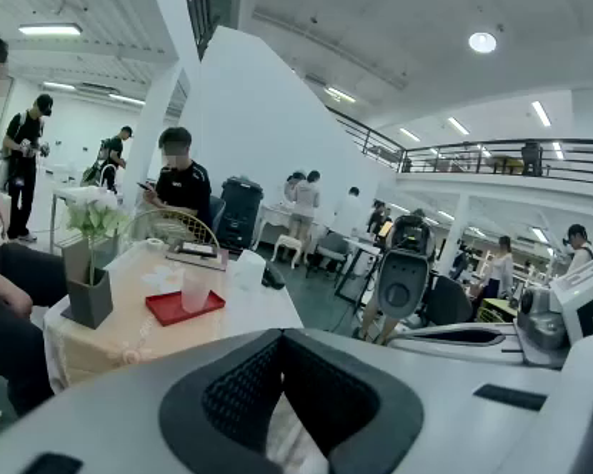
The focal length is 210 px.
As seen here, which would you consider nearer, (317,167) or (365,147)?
(317,167)

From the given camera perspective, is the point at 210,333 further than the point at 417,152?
No

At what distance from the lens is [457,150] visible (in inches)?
179.57

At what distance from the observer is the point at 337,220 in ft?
12.33

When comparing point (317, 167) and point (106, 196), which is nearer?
point (106, 196)

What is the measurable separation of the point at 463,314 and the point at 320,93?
5491mm

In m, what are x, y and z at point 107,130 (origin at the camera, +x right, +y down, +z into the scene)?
(-4.077, -2.297, 3.369)

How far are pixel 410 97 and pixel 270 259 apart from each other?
17.495 feet

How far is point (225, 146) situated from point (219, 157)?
209mm

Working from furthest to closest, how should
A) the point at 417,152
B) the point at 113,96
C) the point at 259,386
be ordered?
the point at 417,152 → the point at 113,96 → the point at 259,386

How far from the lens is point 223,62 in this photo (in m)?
2.78

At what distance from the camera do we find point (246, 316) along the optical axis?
580 millimetres

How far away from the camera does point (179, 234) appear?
1463 millimetres

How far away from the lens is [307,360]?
0.09 meters

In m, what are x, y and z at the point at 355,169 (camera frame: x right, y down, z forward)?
(1.159, -1.320, 4.050)

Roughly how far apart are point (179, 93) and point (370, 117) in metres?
4.62

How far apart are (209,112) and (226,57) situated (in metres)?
1.02

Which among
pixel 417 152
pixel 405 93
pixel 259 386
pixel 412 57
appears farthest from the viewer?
pixel 417 152

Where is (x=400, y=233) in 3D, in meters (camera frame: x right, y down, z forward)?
(0.765, -0.021, 1.513)

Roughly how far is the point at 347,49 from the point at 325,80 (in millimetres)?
957

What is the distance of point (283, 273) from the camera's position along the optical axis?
2925 millimetres

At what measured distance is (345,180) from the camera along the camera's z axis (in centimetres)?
402.9

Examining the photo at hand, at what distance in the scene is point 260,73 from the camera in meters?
3.02
